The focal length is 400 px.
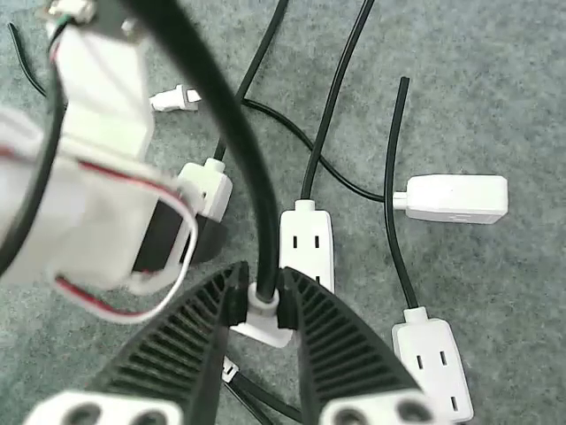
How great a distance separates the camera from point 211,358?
0.092 meters

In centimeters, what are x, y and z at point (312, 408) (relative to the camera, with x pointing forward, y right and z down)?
(8.0, 0.7, 3.9)

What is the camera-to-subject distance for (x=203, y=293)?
112 millimetres

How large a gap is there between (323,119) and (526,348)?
0.171 meters

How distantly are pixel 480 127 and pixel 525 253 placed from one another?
7.8cm

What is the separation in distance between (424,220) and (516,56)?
0.388 ft

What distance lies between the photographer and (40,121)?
0.879ft

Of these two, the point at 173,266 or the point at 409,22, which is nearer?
the point at 173,266

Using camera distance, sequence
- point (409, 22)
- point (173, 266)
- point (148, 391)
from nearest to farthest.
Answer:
point (148, 391) → point (173, 266) → point (409, 22)

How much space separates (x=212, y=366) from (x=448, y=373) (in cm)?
15.6

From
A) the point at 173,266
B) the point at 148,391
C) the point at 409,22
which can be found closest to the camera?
the point at 148,391

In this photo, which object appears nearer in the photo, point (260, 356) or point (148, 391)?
point (148, 391)

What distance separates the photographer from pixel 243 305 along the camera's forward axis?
118mm

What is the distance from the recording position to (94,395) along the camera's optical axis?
0.075 meters

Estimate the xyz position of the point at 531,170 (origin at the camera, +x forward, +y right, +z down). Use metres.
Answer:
(0.235, 0.147, -0.022)

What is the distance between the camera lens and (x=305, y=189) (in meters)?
0.240

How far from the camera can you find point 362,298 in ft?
0.761

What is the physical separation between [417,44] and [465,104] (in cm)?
4.9

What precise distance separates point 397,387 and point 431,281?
0.529 ft

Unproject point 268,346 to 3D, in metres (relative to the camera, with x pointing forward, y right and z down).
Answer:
(0.233, -0.006, 0.080)

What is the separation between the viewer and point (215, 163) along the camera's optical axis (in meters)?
0.234

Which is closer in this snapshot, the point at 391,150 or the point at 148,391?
the point at 148,391

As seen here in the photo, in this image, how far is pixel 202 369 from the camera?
0.086 m
